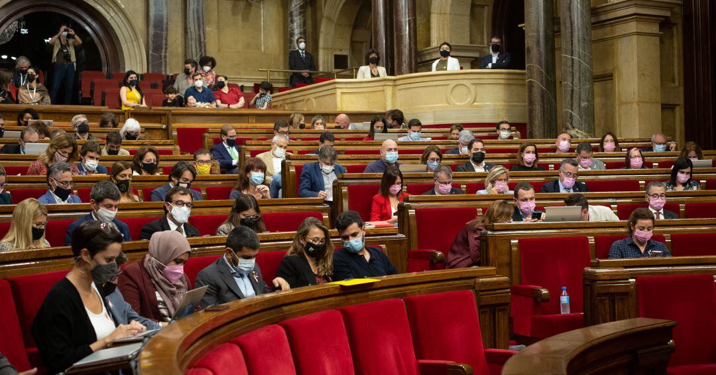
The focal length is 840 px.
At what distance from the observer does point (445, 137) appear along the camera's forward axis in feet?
34.1

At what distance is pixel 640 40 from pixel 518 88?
5.70 feet

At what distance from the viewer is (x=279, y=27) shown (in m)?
18.0

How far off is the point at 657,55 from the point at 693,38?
0.52m

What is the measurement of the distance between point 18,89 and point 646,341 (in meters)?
9.80

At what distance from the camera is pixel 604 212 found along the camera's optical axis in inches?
235

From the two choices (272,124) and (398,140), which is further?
(272,124)

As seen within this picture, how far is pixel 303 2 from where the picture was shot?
695 inches

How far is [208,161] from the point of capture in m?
6.95

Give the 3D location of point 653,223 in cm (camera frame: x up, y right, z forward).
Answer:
(-21, 172, 488)

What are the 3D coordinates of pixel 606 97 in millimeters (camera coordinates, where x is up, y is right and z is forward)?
(1235, 3436, 11539)

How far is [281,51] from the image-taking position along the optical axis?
17.9m

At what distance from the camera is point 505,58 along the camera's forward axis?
12016 millimetres

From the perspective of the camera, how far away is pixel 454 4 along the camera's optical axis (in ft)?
48.1

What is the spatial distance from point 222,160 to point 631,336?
218 inches

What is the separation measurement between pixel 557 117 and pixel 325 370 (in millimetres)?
9497

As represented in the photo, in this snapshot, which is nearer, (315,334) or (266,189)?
(315,334)

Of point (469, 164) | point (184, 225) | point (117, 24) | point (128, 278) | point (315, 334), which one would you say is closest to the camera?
point (315, 334)

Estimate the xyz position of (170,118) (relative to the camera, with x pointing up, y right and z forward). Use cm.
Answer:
(85, -231, 1030)

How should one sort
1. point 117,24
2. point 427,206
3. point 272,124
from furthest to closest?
1. point 117,24
2. point 272,124
3. point 427,206

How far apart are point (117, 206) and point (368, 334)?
240 centimetres

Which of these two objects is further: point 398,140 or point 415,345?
point 398,140

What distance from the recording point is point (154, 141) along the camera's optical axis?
8430mm
